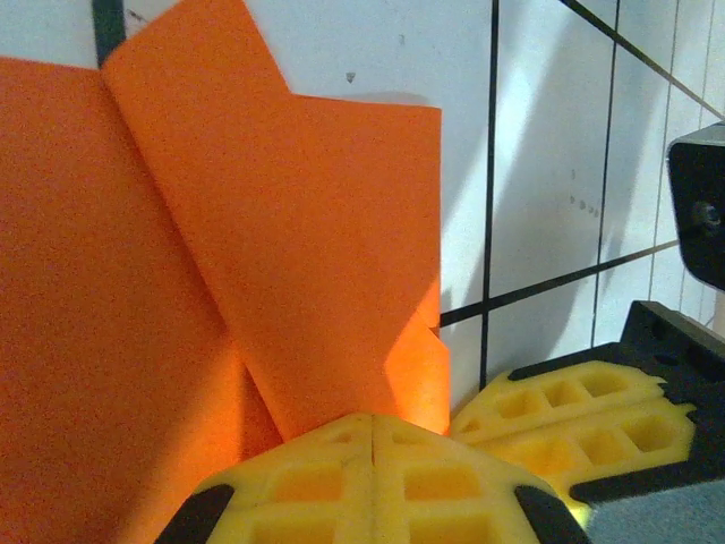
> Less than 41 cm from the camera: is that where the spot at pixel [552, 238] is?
Yes.
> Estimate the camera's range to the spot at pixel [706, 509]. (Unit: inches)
It's roughly 3.6 in from the lens.
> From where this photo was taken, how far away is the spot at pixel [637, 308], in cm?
The spot at pixel [637, 308] sits about 15.4 cm away.
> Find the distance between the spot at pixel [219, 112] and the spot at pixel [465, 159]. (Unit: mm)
Around 74 mm, point to point.
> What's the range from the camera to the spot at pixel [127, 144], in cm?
Depth: 6.2 cm.
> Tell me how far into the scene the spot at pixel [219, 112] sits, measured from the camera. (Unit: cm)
About 6.6 cm.
